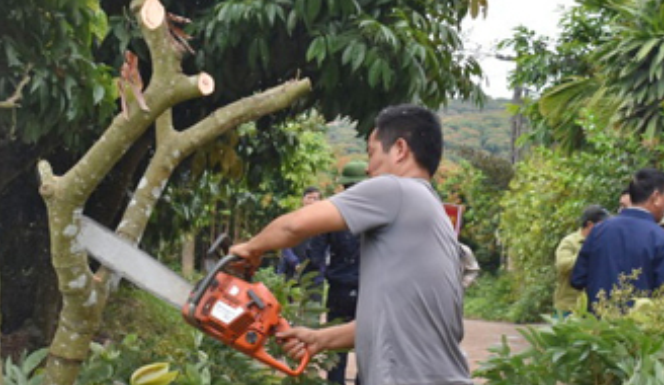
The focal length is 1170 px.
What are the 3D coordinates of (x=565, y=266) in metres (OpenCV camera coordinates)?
(1.53, 0.48, 7.75)

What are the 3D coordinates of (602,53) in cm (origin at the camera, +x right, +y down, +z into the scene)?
(272, -140, 1196)

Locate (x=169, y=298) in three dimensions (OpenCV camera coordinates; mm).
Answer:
(-515, 336, 3678)

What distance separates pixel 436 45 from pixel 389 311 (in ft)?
18.8

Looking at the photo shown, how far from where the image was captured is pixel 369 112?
881 cm

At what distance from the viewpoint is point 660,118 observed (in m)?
11.1

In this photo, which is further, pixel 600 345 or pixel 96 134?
pixel 96 134

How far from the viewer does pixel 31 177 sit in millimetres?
8659

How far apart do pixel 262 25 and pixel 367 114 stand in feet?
3.66

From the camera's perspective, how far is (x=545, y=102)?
47.4ft

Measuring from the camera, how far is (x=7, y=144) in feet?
23.4

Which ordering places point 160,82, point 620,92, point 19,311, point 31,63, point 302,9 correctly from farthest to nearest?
point 620,92
point 19,311
point 302,9
point 31,63
point 160,82

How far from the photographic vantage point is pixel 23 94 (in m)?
5.54

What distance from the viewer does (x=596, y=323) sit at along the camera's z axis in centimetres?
403

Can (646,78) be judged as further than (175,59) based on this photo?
Yes

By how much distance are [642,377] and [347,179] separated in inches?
132

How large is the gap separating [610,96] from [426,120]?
8.49 metres

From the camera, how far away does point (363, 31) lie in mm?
8229

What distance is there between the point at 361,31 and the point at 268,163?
10.2ft

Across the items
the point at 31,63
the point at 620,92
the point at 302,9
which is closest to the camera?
the point at 31,63

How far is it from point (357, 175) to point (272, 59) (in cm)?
234

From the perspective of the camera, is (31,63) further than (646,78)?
No

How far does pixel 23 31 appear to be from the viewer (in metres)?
5.41
